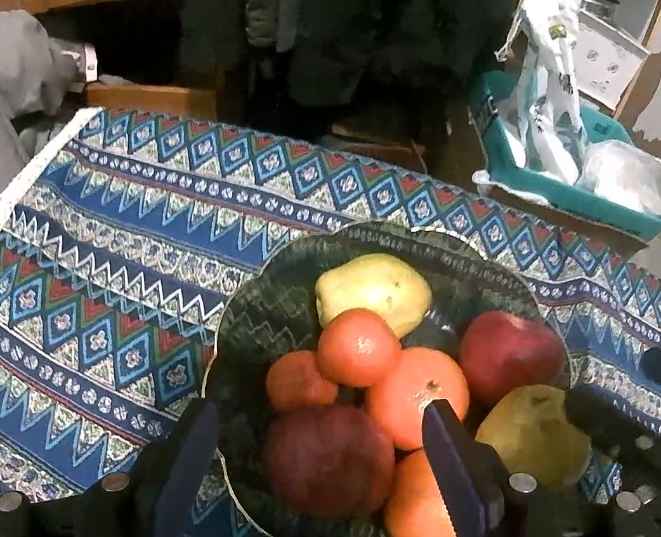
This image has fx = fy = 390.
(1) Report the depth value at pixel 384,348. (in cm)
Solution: Roughly 21 cm from the viewpoint.
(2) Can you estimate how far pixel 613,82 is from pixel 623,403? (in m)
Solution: Somewhere around 0.67 m.
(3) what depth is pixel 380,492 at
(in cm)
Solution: Somewhere near 17 cm.
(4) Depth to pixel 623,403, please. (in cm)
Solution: Estimated at 25 cm.
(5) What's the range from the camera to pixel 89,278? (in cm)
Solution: Pixel 89,278 sits about 27 cm away.
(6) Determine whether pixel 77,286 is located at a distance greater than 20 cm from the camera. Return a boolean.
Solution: true
